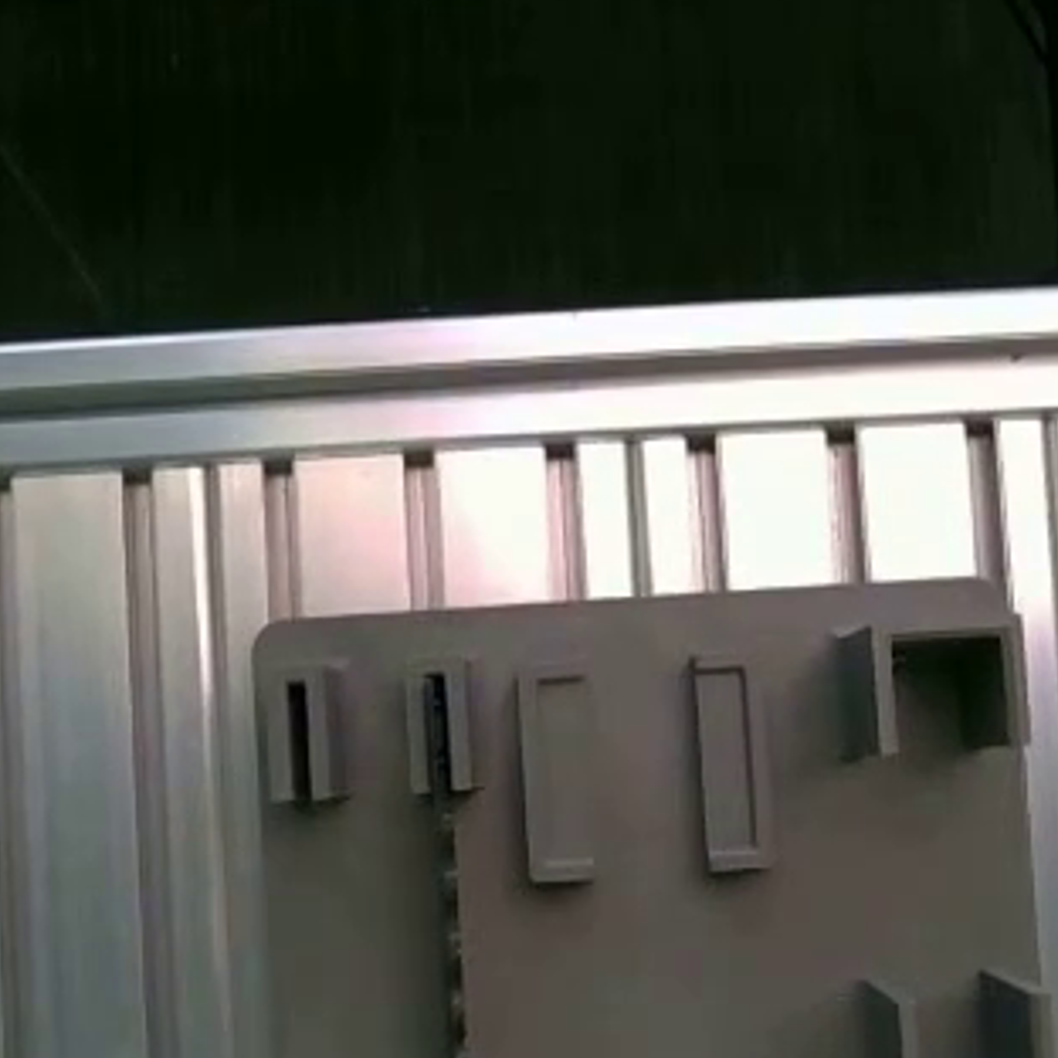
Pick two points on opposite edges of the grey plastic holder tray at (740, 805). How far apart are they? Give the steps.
Actual span ≈ 20.0 cm
Edge pixels: (277, 1026), (1036, 982)
Apparent span = √((1036 − 277)² + (1026 − 982)²) = 760 px
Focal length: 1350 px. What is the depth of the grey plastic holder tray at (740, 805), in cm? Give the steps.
Depth = focal length × actual span ÷ apparent span = 1350 × 20.0 ÷ 760 = 35.5 cm
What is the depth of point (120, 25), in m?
1.198
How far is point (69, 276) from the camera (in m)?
1.184
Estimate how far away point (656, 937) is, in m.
0.364
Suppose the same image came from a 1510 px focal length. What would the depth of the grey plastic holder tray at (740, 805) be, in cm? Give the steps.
Depth = focal length × actual span ÷ apparent span = 1510 × 20.0 ÷ 760 = 39.7 cm
